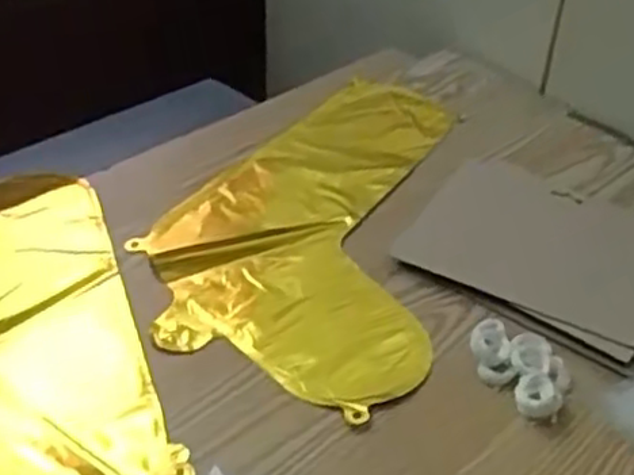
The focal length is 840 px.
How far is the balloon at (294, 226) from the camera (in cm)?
68.6
